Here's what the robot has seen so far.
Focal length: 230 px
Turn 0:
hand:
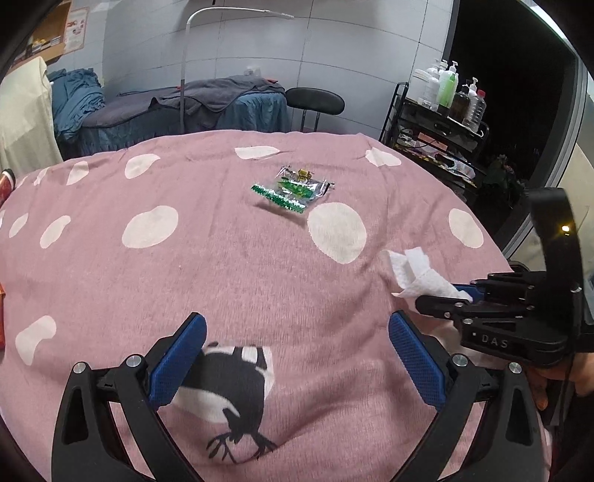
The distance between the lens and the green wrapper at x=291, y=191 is 23.0 centimetres.
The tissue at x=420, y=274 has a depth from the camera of 16.0 centimetres.
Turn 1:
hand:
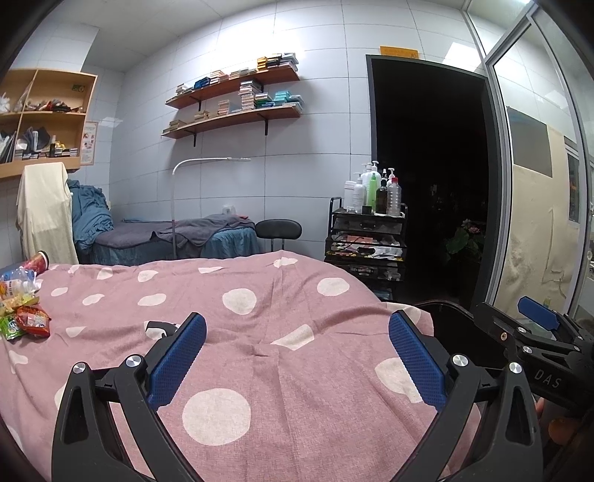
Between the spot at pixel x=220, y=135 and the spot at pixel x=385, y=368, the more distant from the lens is the spot at pixel x=220, y=135.
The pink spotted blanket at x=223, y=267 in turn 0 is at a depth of 16.6 centimetres.
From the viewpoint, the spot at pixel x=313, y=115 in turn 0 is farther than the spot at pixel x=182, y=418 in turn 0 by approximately 100.8 centimetres.
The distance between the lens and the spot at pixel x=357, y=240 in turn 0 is 22.3 centimetres.
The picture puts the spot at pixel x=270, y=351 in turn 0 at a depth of 11.6 centimetres.
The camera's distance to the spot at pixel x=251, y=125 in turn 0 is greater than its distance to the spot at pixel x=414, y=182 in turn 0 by 48.2 centimetres.
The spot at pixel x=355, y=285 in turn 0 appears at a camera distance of 19.8 centimetres.
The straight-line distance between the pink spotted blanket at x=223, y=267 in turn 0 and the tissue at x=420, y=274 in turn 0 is 15.3 centimetres.
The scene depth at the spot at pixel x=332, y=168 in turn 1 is 141.0 centimetres.
